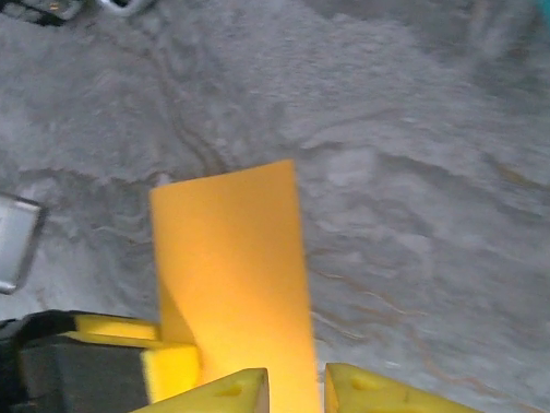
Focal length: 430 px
From where this photo was taken, how far away is the paper at (231,258)? No need to be exact.

0.22 metres

At what distance from the camera does the spot at (288,139) appear? No need to be exact.

0.20 metres

How far would I have to move to get from the paper at (231,258) to the spot at (396,311) in a straight line? No need to be exact.

0.09 metres

Quick one: the spot at (396,311) or the spot at (36,54), which is farther out from the camera?

the spot at (36,54)

